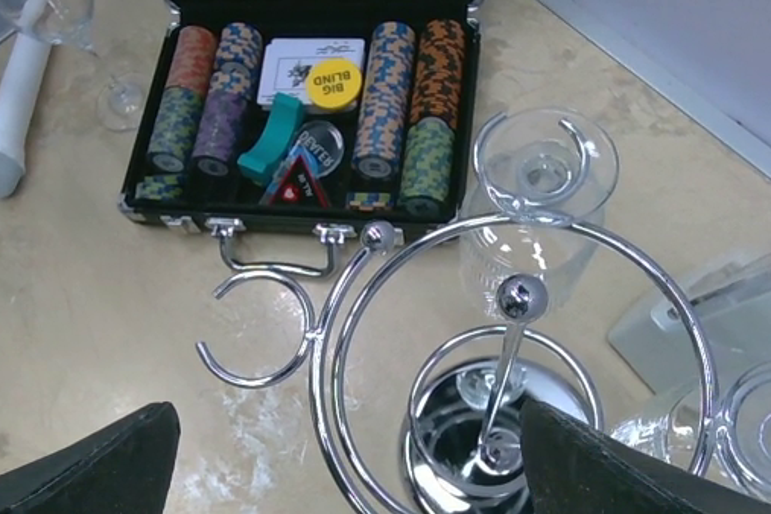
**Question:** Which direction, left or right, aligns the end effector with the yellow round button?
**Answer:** Left

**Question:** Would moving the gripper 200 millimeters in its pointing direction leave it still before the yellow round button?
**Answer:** Yes

